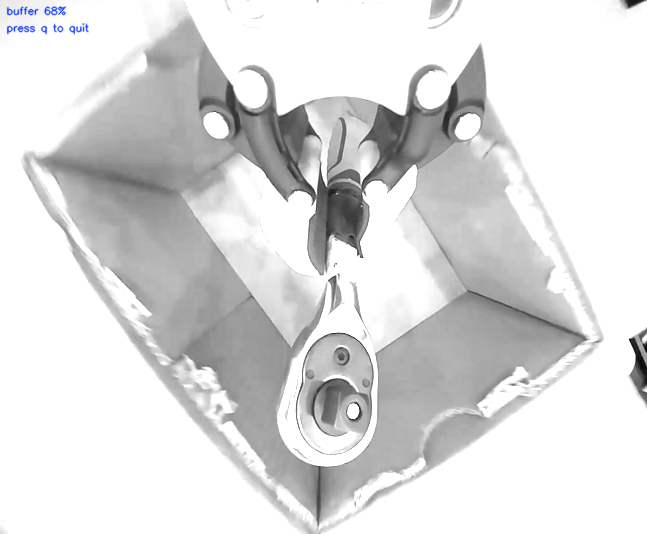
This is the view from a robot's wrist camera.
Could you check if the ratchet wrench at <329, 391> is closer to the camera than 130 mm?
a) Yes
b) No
a
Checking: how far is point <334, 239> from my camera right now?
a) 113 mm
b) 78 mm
a
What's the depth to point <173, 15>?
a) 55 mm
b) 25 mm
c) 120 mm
c
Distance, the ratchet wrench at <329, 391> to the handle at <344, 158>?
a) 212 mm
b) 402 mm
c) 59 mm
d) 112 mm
d
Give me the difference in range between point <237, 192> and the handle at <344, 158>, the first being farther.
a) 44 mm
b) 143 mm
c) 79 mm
b
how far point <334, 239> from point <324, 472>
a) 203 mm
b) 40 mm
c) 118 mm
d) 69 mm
a
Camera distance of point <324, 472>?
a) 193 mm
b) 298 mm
a
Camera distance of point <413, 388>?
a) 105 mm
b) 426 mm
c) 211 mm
c
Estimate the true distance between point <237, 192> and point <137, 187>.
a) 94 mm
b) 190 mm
a
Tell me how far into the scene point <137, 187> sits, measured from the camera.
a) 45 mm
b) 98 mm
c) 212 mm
c
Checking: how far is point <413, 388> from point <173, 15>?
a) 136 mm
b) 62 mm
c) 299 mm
c
